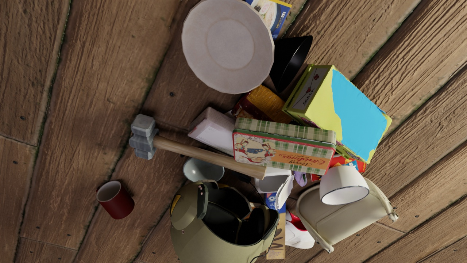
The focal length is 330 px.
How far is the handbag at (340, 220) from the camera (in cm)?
90.6
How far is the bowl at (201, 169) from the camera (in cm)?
87.0
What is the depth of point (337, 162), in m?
0.845
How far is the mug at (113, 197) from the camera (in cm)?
93.8
